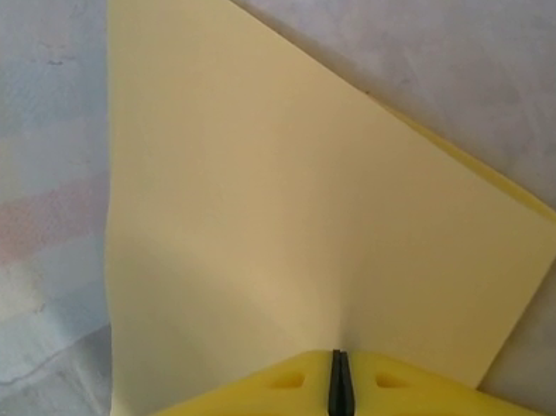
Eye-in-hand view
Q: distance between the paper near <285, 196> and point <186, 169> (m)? 0.029 metres
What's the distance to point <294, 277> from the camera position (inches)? 3.9 inches
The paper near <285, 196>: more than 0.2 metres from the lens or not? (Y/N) N
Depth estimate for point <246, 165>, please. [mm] 98 millimetres
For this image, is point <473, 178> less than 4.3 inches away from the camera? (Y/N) Y
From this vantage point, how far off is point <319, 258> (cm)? 9.2 centimetres
